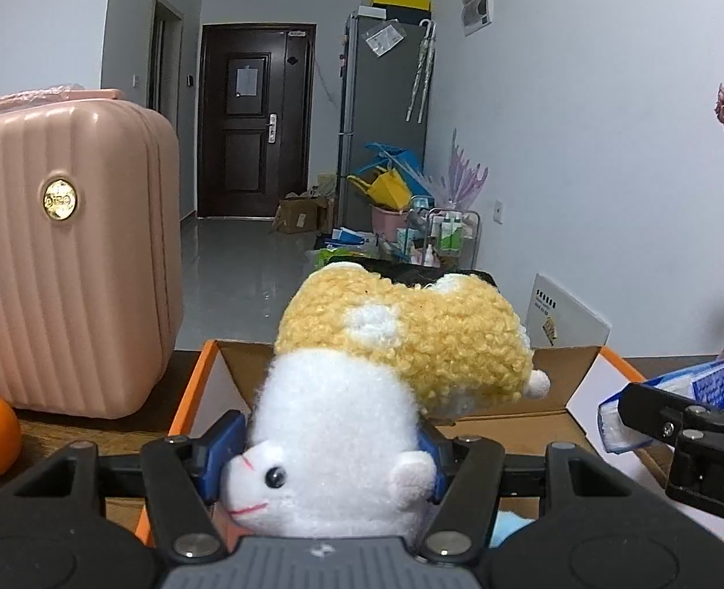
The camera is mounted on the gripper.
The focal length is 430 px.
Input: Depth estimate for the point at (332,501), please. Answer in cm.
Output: 10.0
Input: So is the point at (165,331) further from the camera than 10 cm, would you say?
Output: yes
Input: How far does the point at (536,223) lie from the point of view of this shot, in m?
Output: 1.395
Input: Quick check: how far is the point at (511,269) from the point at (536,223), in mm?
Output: 235
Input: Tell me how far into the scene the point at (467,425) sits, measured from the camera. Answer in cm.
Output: 33.6
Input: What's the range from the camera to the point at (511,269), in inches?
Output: 61.9
